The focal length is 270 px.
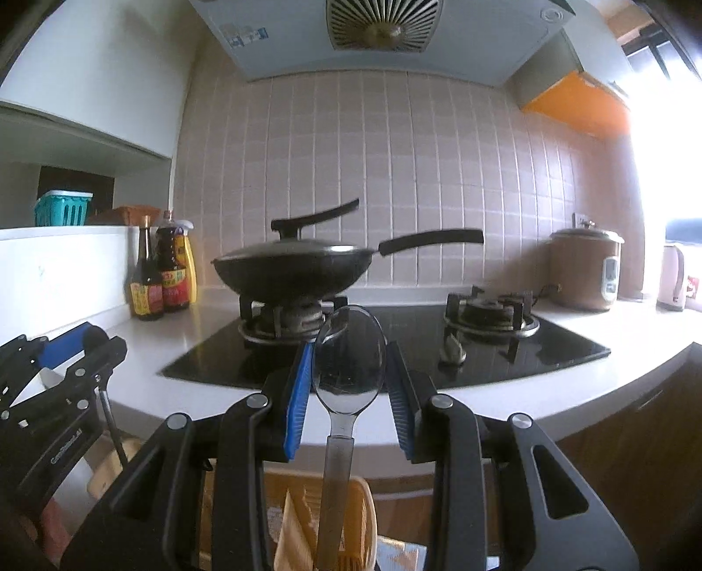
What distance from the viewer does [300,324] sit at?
479 mm

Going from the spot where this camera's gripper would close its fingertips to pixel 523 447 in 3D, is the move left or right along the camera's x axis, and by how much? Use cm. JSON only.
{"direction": "right", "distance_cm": 4.6}

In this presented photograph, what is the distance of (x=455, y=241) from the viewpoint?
1.283 ft

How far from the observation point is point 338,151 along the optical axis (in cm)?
73.1

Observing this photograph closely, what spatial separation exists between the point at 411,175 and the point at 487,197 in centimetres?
25.6

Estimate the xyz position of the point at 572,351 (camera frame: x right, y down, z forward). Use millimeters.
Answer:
(378, 111, 334)

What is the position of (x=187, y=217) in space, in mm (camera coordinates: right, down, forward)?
(-542, -229, 762)

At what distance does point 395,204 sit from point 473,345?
0.485 metres

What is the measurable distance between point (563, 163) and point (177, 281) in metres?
1.374

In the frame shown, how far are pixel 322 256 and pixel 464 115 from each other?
2.397ft

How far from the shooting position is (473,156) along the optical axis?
72.4 centimetres

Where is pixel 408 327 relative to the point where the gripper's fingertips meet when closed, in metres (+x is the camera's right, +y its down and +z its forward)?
(0.114, 0.045, 0.395)

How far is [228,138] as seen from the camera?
0.721m

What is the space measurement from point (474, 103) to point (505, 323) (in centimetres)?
73.8

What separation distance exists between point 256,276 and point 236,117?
66.7 cm

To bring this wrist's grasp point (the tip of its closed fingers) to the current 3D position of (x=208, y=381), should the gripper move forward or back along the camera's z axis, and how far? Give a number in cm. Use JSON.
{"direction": "forward", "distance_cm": 17.5}

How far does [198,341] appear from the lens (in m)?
0.444

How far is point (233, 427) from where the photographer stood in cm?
6.4

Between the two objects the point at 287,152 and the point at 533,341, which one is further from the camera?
the point at 287,152

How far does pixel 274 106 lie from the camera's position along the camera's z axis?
704 millimetres

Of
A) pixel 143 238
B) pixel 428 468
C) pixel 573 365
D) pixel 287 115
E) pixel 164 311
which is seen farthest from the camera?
pixel 287 115

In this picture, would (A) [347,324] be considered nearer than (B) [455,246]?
Yes

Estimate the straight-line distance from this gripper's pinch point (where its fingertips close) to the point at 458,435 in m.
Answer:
0.074

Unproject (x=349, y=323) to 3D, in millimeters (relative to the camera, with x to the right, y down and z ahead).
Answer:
(0, 17, 121)

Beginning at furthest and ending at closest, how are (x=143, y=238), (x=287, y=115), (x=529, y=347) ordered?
1. (x=287, y=115)
2. (x=143, y=238)
3. (x=529, y=347)

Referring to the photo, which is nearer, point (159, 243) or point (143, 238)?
point (143, 238)

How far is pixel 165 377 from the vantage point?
0.297 m
